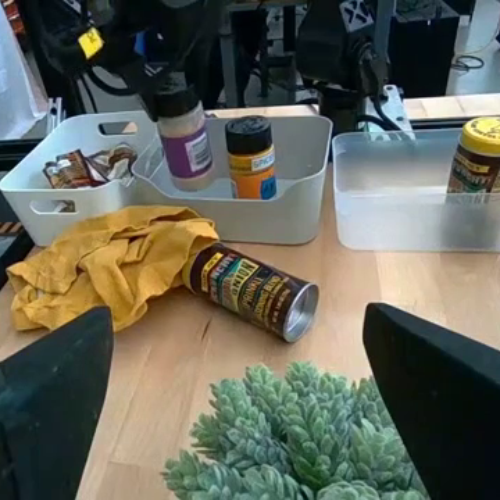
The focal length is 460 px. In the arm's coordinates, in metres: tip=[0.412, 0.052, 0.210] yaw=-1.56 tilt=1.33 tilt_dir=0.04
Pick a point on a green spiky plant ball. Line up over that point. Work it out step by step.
Green spiky plant ball: pixel (299, 442)
Spot straight below the gripper: (256, 487)
Gap right in the image ≈ 0.016 m
Gap up in the image ≈ 0.014 m
Image right, in the arm's axes = (cos(yaw), sin(yaw)) = (cos(-1.56), sin(-1.56)) = (0.011, -1.000)
Image up, in the arm's axes = (-sin(yaw), cos(yaw)) = (1.000, 0.011)
Move = gap right * image right + gap up * image up = 0.016 * (0.011, -1.000) + 0.014 * (1.000, 0.011) = (0.014, -0.016) m
Target = tip + move = (0.412, 0.052) + (0.014, -0.016) = (0.426, 0.036) m
Length of the move = sqrt(0.014^2 + (-0.016)^2) = 0.021 m
Lined up before moving (within 0.02 m)? 0.021 >= 0.02, so no
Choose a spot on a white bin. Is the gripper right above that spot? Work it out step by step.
White bin: pixel (397, 214)
Spot straight below the gripper: (256, 487)
Gap right in the image ≈ 0.150 m
Gap up in the image ≈ 0.266 m
Image right, in the arm's axes = (cos(yaw), sin(yaw)) = (cos(-1.56), sin(-1.56)) = (0.011, -1.000)
Image up, in the arm's axes = (-sin(yaw), cos(yaw)) = (1.000, 0.011)
Move = gap right * image right + gap up * image up = 0.150 * (0.011, -1.000) + 0.266 * (1.000, 0.011) = (0.268, -0.147) m
Target = tip + move = (0.412, 0.052) + (0.268, -0.147) = (0.680, -0.095) m
Length of the move = sqrt(0.268^2 + (-0.147)^2) = 0.306 m
Lined up (within 0.02 m)? 0.306 >= 0.02, so no
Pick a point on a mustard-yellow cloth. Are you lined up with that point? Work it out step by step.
Mustard-yellow cloth: pixel (110, 264)
Spot straight below the gripper: (256, 487)
Gap right in the image ≈ -0.101 m
Gap up in the image ≈ 0.225 m
Image right, in the arm's axes = (cos(yaw), sin(yaw)) = (cos(-1.56), sin(-1.56)) = (0.011, -1.000)
Image up, in the arm's axes = (-sin(yaw), cos(yaw)) = (1.000, 0.011)
Move = gap right * image right + gap up * image up = -0.101 * (0.011, -1.000) + 0.225 * (1.000, 0.011) = (0.224, 0.103) m
Target = tip + move = (0.412, 0.052) + (0.224, 0.103) = (0.636, 0.155) m
Length of the move = sqrt(0.224^2 + 0.103^2) = 0.247 m
Lined up (within 0.02 m)? 0.247 >= 0.02, so no
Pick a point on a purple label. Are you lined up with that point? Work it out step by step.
Purple label: pixel (188, 150)
Spot straight below the gripper: (256, 487)
Gap right in the image ≈ -0.028 m
Gap up in the image ≈ 0.325 m
Image right, in the arm's axes = (cos(yaw), sin(yaw)) = (cos(-1.56), sin(-1.56)) = (0.011, -1.000)
Image up, in the arm's axes = (-sin(yaw), cos(yaw)) = (1.000, 0.011)
Move = gap right * image right + gap up * image up = -0.028 * (0.011, -1.000) + 0.325 * (1.000, 0.011) = (0.325, 0.032) m
Target = tip + move = (0.412, 0.052) + (0.325, 0.032) = (0.737, 0.084) m
Length of the move = sqrt(0.325^2 + 0.032^2) = 0.327 m
Lined up (within 0.02 m)? 0.327 >= 0.02, so no
